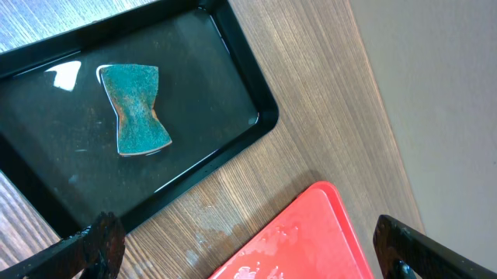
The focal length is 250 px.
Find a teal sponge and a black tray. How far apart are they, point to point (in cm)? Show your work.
Teal sponge: pixel (130, 80), depth ≈ 25.2 cm
Black tray: pixel (178, 35), depth ≈ 30.5 cm
Gap in the image plane ≈ 7.6 cm
Depth gap = 30.5 − 25.2 = 5.3 cm
Straight-line distance = √(gap in the image plane² + depth gap²) = √(7.6² + 5.3²) = 9.3 cm
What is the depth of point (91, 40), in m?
0.25
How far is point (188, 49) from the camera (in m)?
0.31
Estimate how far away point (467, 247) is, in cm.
55.7
